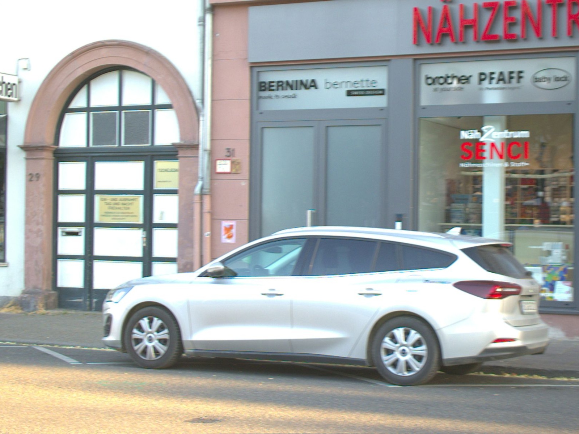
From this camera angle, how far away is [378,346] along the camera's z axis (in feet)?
38.0

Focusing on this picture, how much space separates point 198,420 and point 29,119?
1076cm

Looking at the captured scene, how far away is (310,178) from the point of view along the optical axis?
55.3 feet

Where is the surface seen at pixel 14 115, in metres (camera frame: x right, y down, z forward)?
(-4.25, -1.56, 19.13)

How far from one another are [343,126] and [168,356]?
5.29 metres

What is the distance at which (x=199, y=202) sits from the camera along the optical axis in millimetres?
17592

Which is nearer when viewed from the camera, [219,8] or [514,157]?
[514,157]

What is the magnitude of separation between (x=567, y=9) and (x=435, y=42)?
173cm

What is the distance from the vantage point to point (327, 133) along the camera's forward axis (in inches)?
660

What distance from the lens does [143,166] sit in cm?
1825

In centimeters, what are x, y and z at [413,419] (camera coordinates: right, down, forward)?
(93, 151, 931)

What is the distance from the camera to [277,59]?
16.9 m

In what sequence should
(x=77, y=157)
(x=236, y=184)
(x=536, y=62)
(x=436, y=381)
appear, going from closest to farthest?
(x=436, y=381), (x=536, y=62), (x=236, y=184), (x=77, y=157)

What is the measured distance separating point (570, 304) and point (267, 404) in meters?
6.29

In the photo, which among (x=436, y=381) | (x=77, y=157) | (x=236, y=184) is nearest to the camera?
(x=436, y=381)

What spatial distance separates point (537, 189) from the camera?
61.8 feet

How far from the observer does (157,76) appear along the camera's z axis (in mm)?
17796

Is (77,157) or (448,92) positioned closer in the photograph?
(448,92)

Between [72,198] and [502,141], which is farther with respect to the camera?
[72,198]

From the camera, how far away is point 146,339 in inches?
495

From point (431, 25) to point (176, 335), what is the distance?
5779 millimetres

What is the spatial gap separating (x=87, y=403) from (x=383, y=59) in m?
7.78

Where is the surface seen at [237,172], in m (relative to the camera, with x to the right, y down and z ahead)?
(-0.73, -0.62, 17.31)
